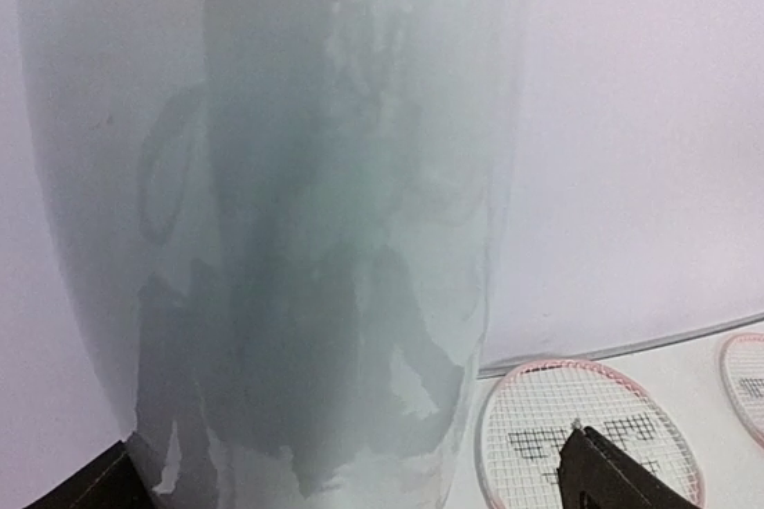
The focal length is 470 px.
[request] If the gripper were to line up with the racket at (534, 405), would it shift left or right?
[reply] The answer is right.
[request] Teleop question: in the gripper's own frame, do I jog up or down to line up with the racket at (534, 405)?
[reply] It's down.
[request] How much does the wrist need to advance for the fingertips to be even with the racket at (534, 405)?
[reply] Close to 22.0cm.
